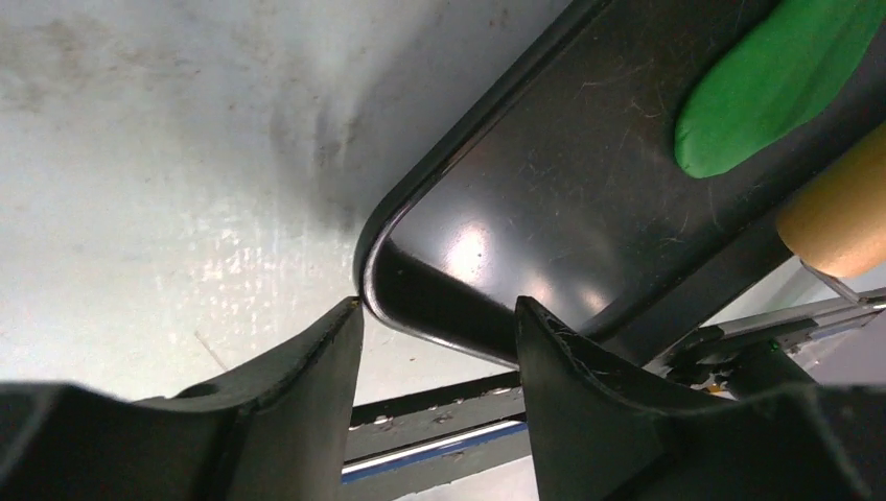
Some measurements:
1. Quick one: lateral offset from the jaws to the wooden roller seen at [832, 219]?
16.2 cm right
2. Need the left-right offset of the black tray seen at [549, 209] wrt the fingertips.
4.5 cm right
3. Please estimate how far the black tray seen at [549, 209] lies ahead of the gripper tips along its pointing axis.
about 4.9 cm
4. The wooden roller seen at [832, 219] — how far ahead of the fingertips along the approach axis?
about 4.5 cm
